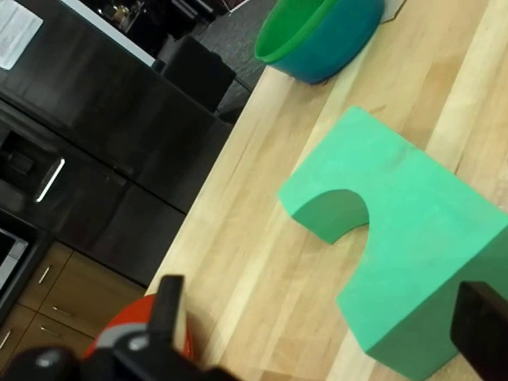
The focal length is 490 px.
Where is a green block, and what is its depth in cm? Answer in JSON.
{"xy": [424, 228], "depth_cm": 20.4}
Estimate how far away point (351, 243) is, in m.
0.297
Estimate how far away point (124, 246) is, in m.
2.058
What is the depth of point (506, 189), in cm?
23.0
